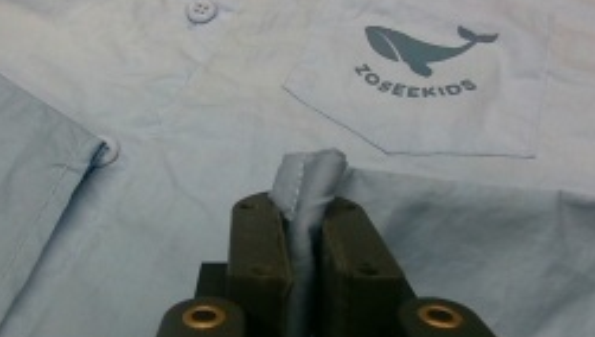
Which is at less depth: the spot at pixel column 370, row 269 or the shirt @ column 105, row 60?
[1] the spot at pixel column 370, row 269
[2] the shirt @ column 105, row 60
1
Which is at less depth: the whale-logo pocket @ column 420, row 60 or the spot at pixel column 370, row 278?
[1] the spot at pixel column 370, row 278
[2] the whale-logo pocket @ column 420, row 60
1
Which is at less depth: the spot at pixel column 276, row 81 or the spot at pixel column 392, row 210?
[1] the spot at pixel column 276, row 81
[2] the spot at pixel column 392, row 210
2
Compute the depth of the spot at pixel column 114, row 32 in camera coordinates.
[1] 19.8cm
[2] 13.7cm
1
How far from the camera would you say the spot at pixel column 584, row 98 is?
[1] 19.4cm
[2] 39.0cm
1
